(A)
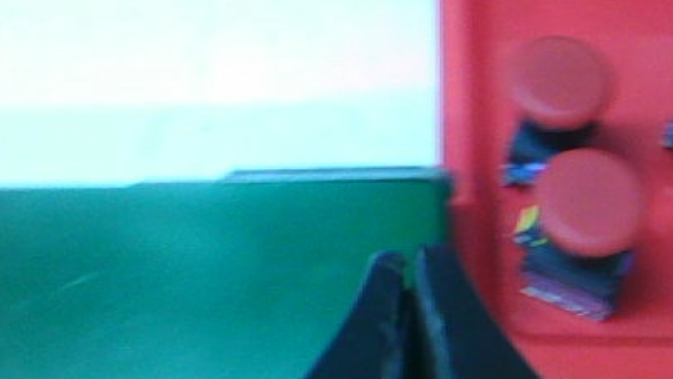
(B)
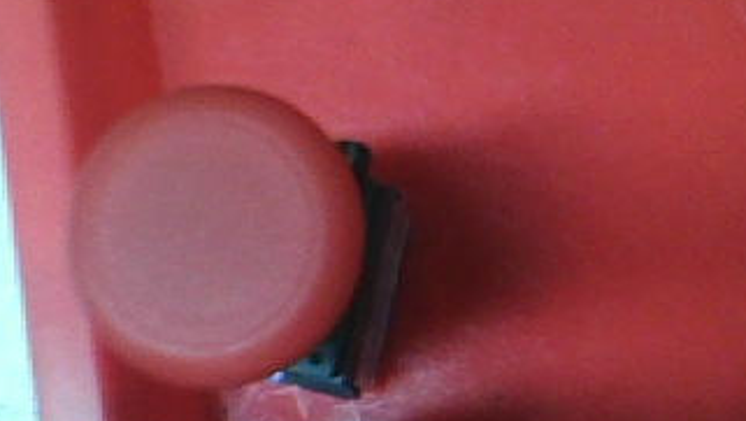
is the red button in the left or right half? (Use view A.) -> Right
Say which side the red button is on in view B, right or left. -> Left
